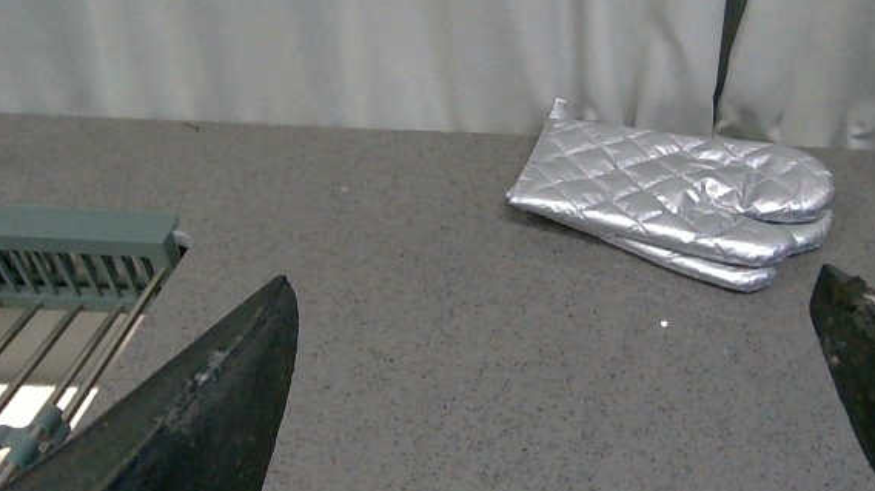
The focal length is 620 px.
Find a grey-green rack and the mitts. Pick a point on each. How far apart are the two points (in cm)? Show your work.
Grey-green rack: at (74, 262), depth ≈ 48.9 cm
Mitts: at (684, 196), depth ≈ 51.0 cm
Gap across the image ≈ 49.7 cm
Depth gap = 51.0 − 48.9 = 2.1 cm
Distance = √(gap across the image² + depth gap²) = √(49.7² + 2.1²) = 49.7 cm
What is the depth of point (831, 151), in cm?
65.6
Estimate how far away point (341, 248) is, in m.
0.500
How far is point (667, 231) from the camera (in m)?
0.476
